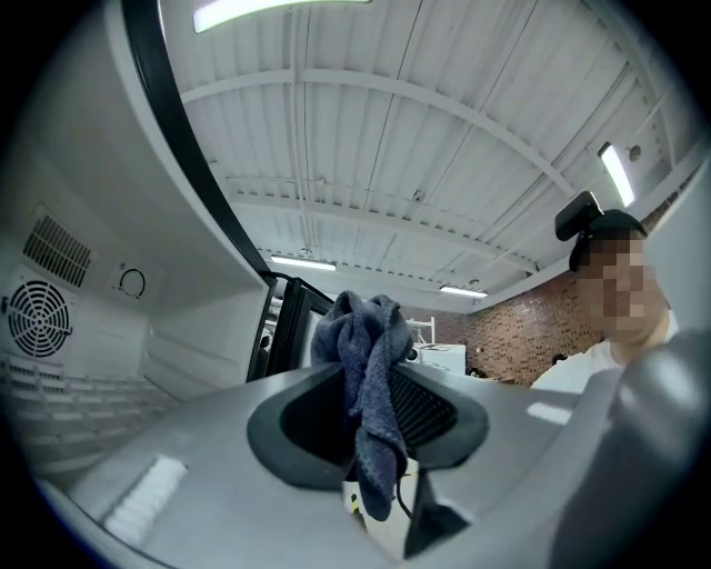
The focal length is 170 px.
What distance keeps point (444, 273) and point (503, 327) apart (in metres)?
1.858

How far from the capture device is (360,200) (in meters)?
2.064

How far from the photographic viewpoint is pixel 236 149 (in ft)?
4.563

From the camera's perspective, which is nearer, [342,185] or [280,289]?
[280,289]

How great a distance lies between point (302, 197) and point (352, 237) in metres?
1.036

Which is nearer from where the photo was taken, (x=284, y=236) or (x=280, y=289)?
(x=280, y=289)

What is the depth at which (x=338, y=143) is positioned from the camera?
1407mm

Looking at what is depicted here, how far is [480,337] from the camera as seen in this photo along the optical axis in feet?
11.722

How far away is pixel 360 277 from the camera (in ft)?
11.851

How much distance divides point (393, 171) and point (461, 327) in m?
4.257

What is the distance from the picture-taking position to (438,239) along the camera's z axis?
2.291m

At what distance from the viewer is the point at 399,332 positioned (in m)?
0.109

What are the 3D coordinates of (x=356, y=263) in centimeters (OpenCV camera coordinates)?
(-8.3, -31.5, 350.6)

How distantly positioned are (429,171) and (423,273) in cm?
232.5

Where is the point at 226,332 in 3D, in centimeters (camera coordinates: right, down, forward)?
(-17.7, 7.1, 18.2)

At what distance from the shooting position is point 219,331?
0.180 metres

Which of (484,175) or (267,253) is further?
(267,253)

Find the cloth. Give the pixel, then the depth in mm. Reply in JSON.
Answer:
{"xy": [366, 378], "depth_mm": 96}
